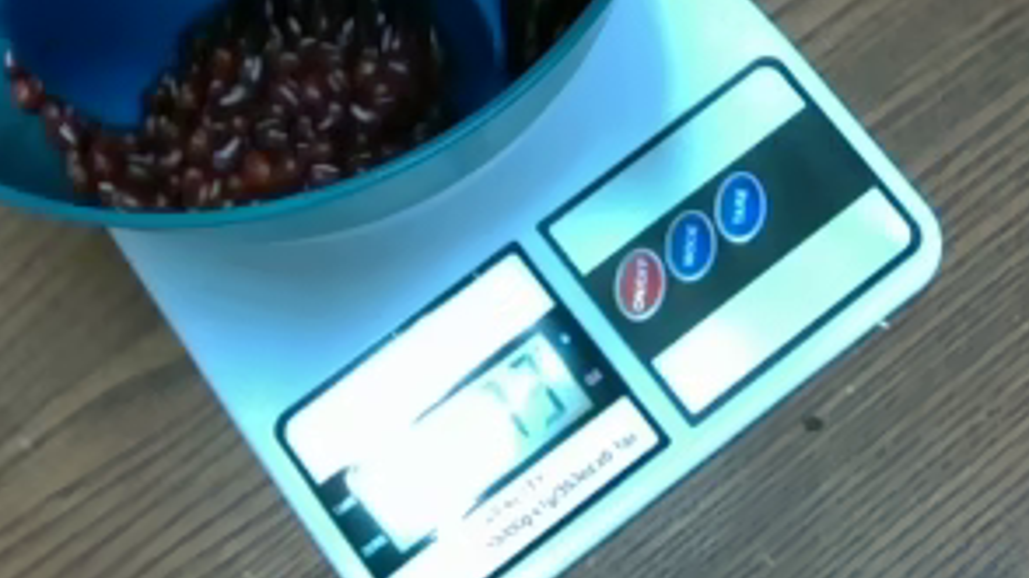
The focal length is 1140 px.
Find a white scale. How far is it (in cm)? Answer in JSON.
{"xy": [488, 359], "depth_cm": 25.2}
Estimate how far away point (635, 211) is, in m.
0.258
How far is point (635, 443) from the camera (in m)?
0.246
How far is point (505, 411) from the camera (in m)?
0.249
